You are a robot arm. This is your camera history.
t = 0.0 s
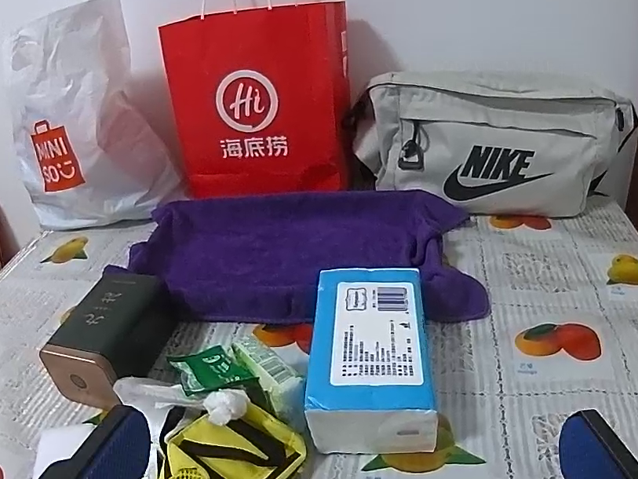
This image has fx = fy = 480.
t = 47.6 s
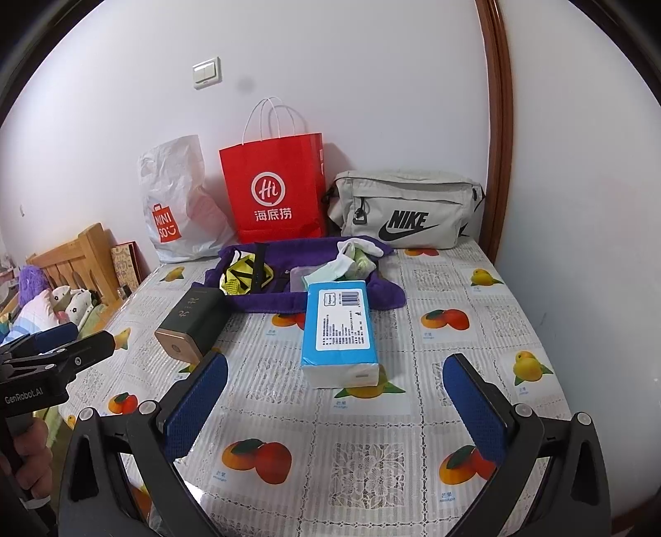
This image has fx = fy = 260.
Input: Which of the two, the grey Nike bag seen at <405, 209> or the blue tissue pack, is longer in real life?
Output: The grey Nike bag
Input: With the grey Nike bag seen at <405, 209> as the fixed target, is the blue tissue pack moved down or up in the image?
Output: Up
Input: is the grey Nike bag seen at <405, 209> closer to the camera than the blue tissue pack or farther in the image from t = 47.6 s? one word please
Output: Farther
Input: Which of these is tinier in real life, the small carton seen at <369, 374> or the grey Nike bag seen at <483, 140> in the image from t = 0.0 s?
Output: The small carton
